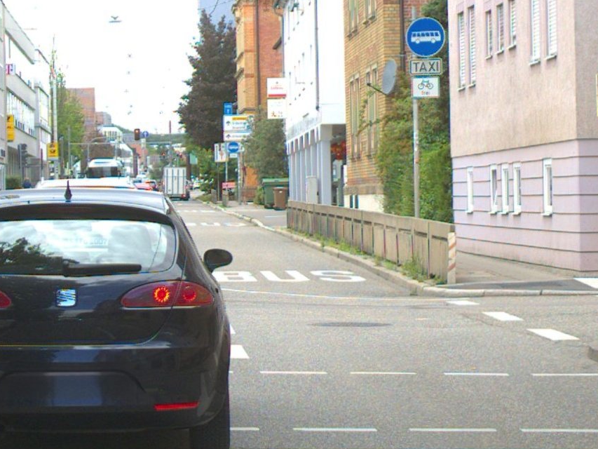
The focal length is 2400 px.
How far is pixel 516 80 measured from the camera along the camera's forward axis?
39179mm

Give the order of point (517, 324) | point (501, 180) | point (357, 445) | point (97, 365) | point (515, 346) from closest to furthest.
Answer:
point (97, 365) < point (357, 445) < point (515, 346) < point (517, 324) < point (501, 180)

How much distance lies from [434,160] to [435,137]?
22.6 inches

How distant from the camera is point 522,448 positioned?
13.6m

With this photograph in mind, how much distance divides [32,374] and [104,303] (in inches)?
20.7

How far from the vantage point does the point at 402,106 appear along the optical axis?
57.9m

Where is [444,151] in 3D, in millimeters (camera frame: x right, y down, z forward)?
(3080, -1530, 51012)

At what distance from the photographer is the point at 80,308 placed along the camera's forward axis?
11.9 metres

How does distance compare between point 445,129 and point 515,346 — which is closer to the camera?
point 515,346

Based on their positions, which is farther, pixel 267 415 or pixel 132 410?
pixel 267 415

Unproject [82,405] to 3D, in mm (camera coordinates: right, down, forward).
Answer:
(-1060, 883, 11744)

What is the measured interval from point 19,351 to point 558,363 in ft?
28.7

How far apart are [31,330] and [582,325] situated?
42.4 ft

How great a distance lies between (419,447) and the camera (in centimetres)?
1363

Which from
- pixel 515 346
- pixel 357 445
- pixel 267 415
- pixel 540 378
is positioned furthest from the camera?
pixel 515 346

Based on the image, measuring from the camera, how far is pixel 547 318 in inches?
998

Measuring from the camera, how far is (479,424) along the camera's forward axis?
1499 cm

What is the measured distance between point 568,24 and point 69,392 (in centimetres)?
2309

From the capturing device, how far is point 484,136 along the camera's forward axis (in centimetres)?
4351

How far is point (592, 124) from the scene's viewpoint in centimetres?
3236

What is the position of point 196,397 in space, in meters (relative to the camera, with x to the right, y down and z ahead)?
(-0.51, 0.86, 11.97)

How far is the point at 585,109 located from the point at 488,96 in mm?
9797

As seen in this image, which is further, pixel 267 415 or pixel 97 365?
pixel 267 415
